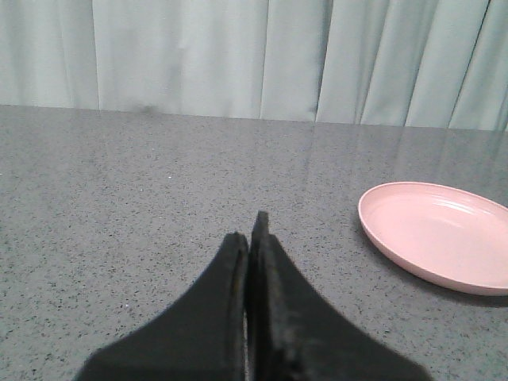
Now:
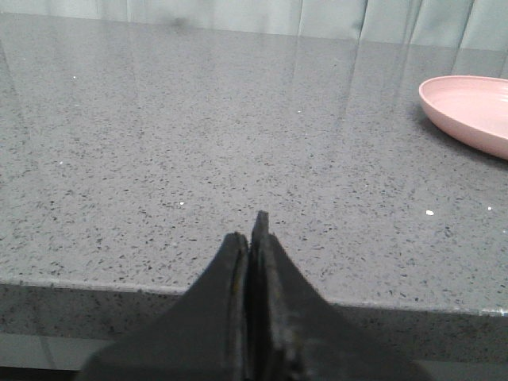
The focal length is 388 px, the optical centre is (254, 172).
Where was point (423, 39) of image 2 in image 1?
[372, 119]
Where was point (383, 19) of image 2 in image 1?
[335, 104]
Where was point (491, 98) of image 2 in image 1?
[424, 200]
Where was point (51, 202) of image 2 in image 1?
[33, 370]
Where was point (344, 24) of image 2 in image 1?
[301, 108]
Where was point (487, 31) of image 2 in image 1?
[428, 111]
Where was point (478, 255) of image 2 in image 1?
out of view
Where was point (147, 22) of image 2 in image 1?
[118, 110]
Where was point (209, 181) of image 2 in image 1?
hidden
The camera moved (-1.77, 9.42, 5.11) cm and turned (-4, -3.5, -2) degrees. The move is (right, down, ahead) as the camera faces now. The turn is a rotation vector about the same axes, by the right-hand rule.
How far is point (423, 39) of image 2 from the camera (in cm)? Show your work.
In image 1: (372, 119)
Lens distortion: small
With the camera's turn undone = (372, 119) rotated by (4, 3.5, 2) degrees = (402, 94)
Parallax in y = 94 - 39 = 55 px
Pixels from centre = 94 - 172 = -78 px
Depth = (focal length * move down - pixels from centre * move ahead) / parallax = (388 * 9.42 - (-78) * 5.11) / 55 = (3654.96 - (-398.58)) / 55 = 4053.54 / 55 = 73.7 cm
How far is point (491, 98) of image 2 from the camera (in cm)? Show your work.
In image 1: (424, 200)
Lens distortion: small
With the camera's turn undone = (424, 200) rotated by (4, 3.5, 2) degrees = (452, 180)
Parallax in y = 180 - 98 = 82 px
Pixels from centre = 180 - 172 = 8 px
Depth = (focal length * move down - pixels from centre * move ahead) / parallax = (388 * 9.42 - 8 * 5.11) / 82 = (3654.96 - 40.88) / 82 = 3614.08 / 82 = 44.1 cm
